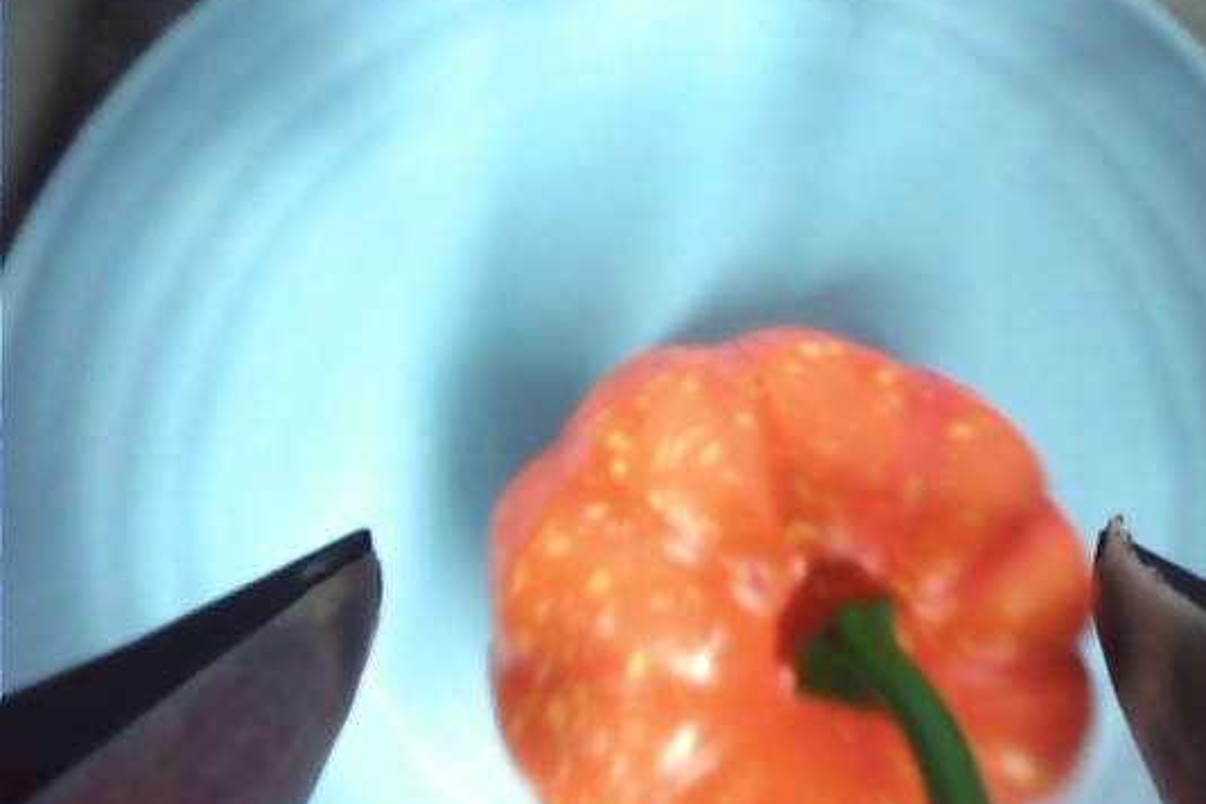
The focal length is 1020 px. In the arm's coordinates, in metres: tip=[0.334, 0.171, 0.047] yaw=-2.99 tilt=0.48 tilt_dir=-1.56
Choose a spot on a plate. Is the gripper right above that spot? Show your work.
Plate: at (574, 102)
Where the gripper would land: (740, 557)
Offset right in the image ≈ -0.026 m
Offset up in the image ≈ 0.071 m
Image right, in the arm's axes = (cos(yaw), sin(yaw)) = (cos(-2.99), sin(-2.99)) = (-0.989, -0.151)
Image up, in the arm's axes = (-sin(yaw), cos(yaw)) = (0.151, -0.989)
Move = offset right * image right + offset up * image up = -0.026 * (-0.989, -0.151) + 0.071 * (0.151, -0.989) = (0.036, -0.066) m
Goal = tip + move = (0.334, 0.171) + (0.036, -0.066) = (0.370, 0.105) m
Distance to move = sqrt(0.036^2 + (-0.066)^2) = 0.075 m
Lined up (within 0.02 m)? 0.075 >= 0.02, so no
